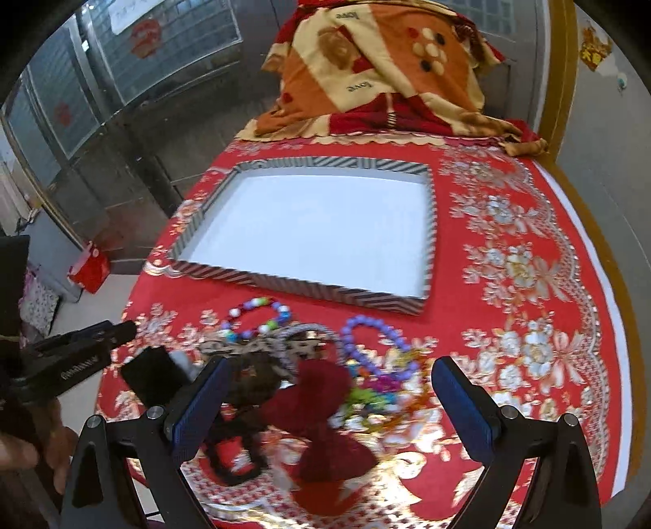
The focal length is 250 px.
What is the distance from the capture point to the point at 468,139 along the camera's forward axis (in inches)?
16.26

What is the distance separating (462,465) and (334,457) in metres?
0.115

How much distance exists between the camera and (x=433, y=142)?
0.416 meters

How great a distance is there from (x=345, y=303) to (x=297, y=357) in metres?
0.077

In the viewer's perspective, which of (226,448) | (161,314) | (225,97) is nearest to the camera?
(226,448)

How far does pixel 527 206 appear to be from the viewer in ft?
0.974

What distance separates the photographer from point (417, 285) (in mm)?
253

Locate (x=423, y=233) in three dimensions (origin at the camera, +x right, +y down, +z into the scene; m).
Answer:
(0.117, -0.067, 0.286)

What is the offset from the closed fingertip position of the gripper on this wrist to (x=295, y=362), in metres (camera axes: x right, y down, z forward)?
(-0.030, 0.028, 0.081)

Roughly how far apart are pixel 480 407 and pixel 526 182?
477mm

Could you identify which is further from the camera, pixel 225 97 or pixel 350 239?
pixel 225 97

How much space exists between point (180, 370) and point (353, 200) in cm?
29.8

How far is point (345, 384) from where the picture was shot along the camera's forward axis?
18.9 cm

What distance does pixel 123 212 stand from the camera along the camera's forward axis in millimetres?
1127

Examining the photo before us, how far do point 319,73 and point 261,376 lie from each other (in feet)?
2.100

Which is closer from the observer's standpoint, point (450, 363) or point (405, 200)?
point (450, 363)

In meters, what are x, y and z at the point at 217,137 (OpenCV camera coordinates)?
(-0.437, -0.595, 0.788)

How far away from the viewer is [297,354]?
0.217 metres

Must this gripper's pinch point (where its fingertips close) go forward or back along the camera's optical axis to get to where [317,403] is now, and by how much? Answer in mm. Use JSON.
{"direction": "forward", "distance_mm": 58}

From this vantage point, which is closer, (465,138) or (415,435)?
(415,435)

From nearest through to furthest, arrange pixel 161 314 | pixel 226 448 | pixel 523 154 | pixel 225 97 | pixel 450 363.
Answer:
1. pixel 450 363
2. pixel 226 448
3. pixel 161 314
4. pixel 523 154
5. pixel 225 97

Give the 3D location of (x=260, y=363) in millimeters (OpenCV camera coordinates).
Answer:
(-63, 69, 218)

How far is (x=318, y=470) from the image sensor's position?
16.3 centimetres

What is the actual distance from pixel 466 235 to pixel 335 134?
360 millimetres

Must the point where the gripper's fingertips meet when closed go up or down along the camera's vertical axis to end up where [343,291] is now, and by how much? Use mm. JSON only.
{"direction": "up", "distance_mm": 34}

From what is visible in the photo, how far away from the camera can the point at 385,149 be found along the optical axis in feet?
1.361

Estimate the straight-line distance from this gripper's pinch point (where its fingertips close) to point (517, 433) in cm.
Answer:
9.8
